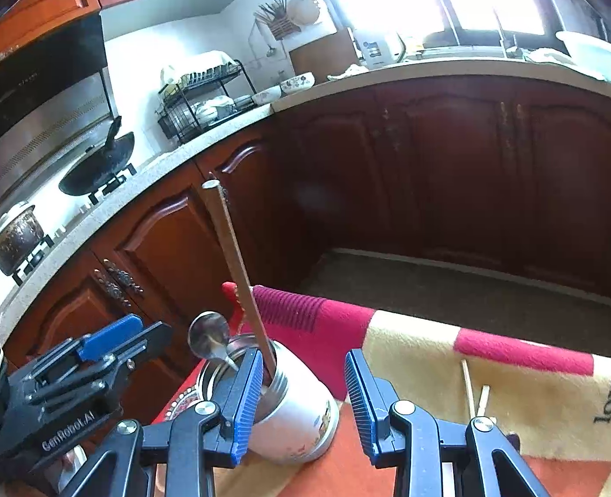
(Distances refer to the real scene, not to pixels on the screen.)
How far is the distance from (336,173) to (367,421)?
0.99 m

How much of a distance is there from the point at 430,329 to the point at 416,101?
690 mm

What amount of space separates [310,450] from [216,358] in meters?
0.13

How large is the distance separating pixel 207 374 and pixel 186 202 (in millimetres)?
654

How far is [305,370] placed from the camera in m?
0.22

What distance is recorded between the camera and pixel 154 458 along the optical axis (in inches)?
2.11

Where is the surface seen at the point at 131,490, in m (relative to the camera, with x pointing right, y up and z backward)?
(-0.044, -0.058, -0.035)

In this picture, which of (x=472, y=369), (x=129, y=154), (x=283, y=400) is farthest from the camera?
(x=129, y=154)

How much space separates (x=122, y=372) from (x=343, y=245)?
3.881 ft

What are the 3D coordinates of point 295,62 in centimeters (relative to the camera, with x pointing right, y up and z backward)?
(-5.1, 107.0, -126.6)

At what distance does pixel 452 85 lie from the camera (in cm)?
55.5

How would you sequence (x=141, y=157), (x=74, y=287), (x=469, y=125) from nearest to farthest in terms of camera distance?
(x=74, y=287)
(x=469, y=125)
(x=141, y=157)

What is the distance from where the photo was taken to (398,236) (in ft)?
3.39

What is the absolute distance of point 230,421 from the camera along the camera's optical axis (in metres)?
0.07

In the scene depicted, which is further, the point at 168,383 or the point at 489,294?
the point at 489,294

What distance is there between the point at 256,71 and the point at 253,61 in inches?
3.05

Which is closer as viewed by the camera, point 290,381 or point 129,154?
point 290,381

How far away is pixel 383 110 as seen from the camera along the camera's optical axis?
0.73m

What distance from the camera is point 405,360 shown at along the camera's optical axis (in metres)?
0.24

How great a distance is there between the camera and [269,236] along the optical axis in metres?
1.02

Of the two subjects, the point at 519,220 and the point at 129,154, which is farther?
the point at 129,154

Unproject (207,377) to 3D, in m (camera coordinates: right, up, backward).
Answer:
(-0.087, -0.112, -0.207)

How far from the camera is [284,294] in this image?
0.37 metres
